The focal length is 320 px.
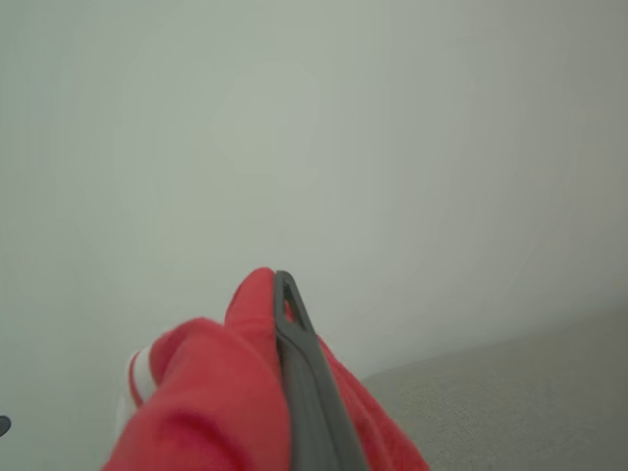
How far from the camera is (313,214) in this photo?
0.598 metres

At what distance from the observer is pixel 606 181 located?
64.6 centimetres

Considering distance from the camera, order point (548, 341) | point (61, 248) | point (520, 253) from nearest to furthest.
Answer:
point (548, 341) → point (61, 248) → point (520, 253)

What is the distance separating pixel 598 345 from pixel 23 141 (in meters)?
0.963

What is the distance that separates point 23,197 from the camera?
536 mm

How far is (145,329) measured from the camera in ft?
1.907

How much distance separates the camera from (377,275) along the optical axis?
2.039 ft

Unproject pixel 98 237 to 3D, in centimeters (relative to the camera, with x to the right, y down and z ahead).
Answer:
(-41.1, 0.1, 55.9)

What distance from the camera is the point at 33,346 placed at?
21.94 inches

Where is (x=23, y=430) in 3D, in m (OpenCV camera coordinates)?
(-0.628, 0.422, 0.567)

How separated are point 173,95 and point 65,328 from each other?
499 millimetres

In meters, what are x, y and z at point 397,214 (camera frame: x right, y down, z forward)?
(0.149, -0.037, 0.613)

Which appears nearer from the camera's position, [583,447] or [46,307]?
[583,447]

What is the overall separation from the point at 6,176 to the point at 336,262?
646mm

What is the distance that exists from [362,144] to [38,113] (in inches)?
23.22

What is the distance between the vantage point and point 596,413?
0.320 meters

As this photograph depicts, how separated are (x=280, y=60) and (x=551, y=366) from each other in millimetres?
605

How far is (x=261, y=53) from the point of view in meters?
0.564

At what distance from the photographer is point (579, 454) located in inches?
11.20

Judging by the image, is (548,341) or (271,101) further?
(271,101)

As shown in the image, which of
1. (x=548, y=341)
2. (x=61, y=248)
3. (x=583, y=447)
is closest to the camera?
(x=583, y=447)

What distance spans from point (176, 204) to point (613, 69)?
0.833m
